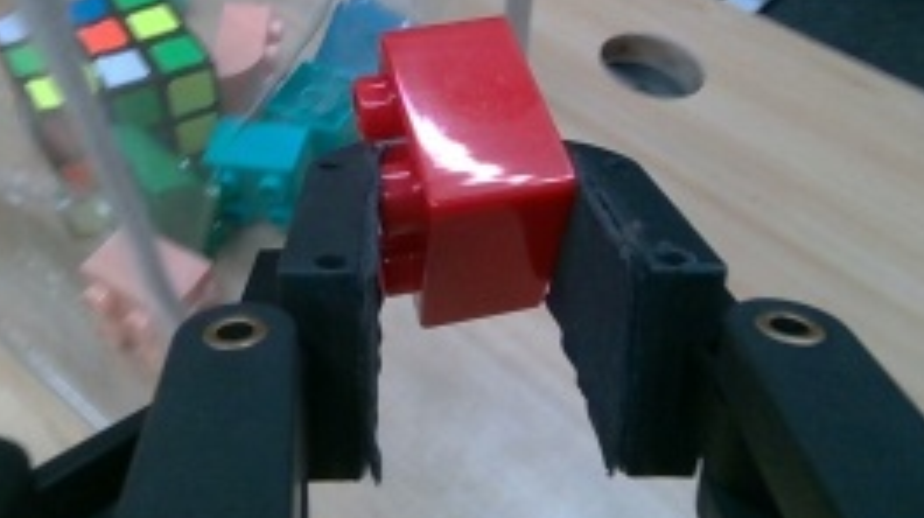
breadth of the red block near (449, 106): 2.3 cm
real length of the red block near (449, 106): 4.3 cm
